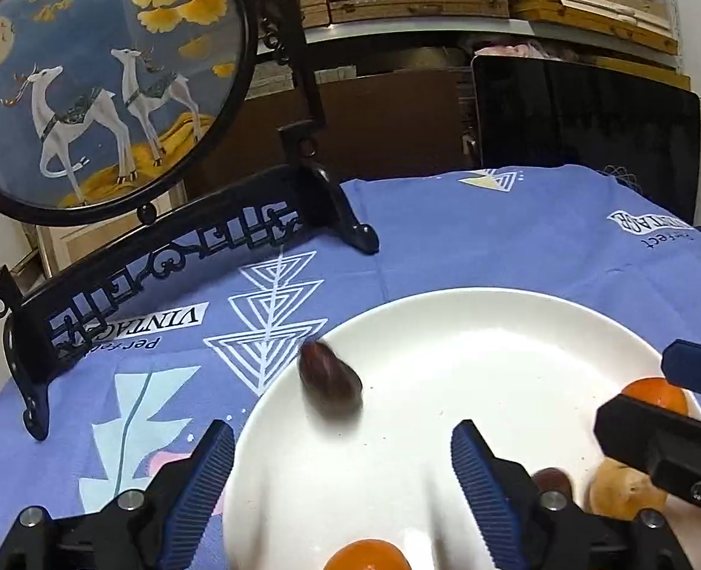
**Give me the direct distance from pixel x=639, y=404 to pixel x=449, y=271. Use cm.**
26.1 centimetres.

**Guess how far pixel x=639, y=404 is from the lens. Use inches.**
2.7 inches.

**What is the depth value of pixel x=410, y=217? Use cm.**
42.9 centimetres.

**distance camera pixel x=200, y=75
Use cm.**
28.2 centimetres.

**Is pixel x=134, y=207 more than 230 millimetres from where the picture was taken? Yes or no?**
Yes.

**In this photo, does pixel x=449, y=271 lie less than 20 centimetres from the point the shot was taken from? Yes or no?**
No.

